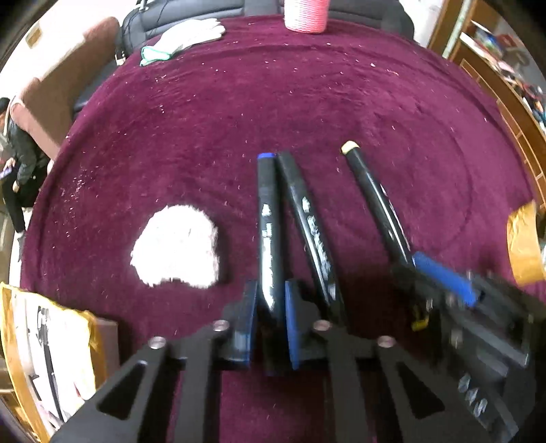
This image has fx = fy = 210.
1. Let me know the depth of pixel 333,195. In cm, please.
The camera is 14.7 centimeters from pixel 333,195.
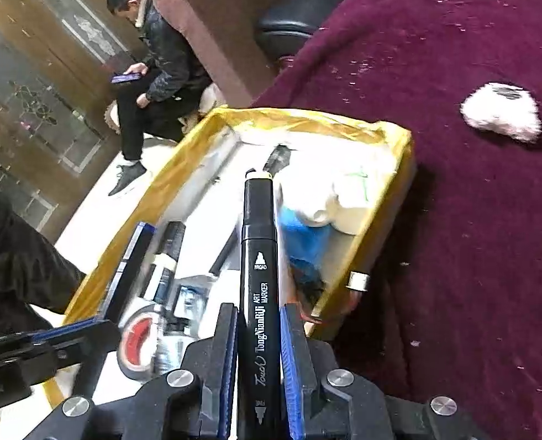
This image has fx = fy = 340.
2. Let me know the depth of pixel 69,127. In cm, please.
The camera is 251.6 centimeters from pixel 69,127.
